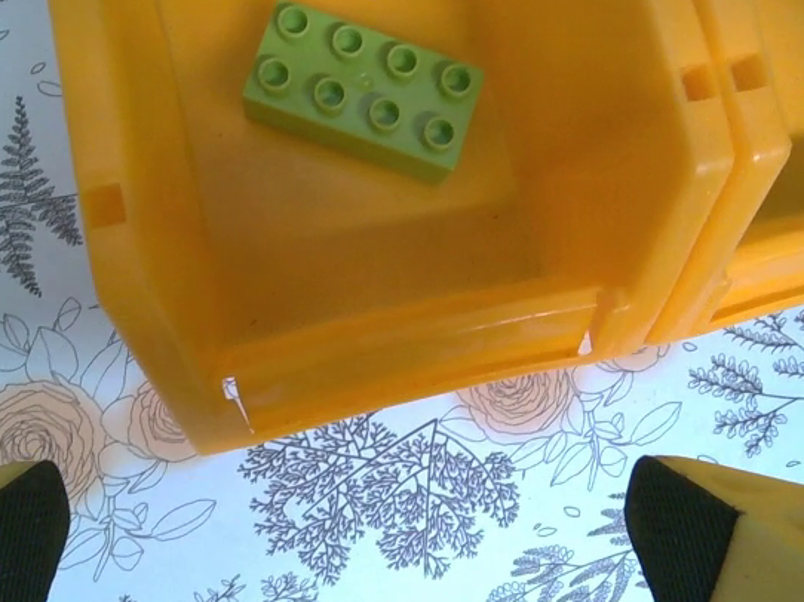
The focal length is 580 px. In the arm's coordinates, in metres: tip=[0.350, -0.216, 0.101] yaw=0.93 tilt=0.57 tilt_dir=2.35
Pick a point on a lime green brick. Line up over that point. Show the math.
Lime green brick: pixel (334, 82)
Where the gripper would land: (324, 434)
Error right in the picture ~ 0.004 m
Error up in the picture ~ 0.094 m
Picture right, in the arm's axes = (cos(yaw), sin(yaw)) = (cos(0.93), sin(0.93)) = (0.598, 0.802)
Picture up, in the arm's axes = (-sin(yaw), cos(yaw)) = (-0.802, 0.598)
Move = error right * picture right + error up * picture up = 0.004 * (0.598, 0.802) + 0.094 * (-0.802, 0.598) = (-0.073, 0.059) m
New position = tip + move = (0.350, -0.216) + (-0.073, 0.059) = (0.277, -0.157) m
Length of the move = sqrt((-0.073)**2 + 0.059**2) = 0.094 m
Already lined up (within 0.02 m)? 0.094 >= 0.02, so no
